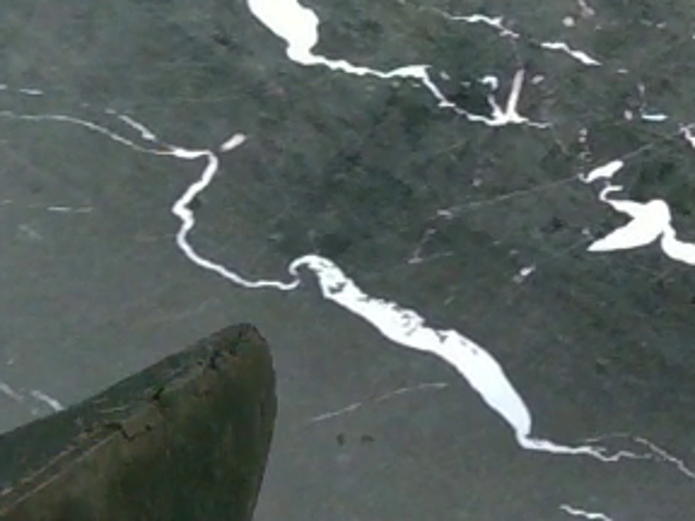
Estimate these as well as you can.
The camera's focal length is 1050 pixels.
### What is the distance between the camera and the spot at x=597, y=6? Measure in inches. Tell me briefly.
Close to 5.8 in.

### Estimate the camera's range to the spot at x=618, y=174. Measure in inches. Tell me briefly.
I'd estimate 6.2 in.

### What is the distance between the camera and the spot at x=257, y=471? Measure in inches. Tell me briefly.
6.0 in, roughly.

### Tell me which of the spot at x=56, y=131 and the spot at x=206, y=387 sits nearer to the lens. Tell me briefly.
The spot at x=206, y=387 is closer.

